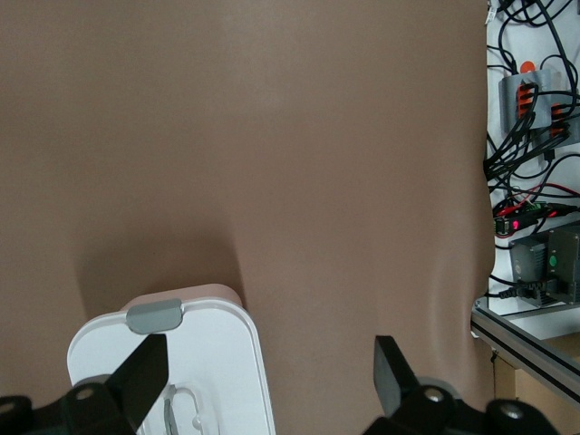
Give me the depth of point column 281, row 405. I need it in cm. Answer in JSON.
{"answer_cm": 64.2}
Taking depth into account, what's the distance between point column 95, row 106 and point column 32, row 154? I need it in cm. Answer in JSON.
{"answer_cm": 11.9}
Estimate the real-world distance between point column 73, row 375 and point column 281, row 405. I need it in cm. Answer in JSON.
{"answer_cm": 35.9}
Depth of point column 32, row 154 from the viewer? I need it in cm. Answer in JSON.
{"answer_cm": 52.2}
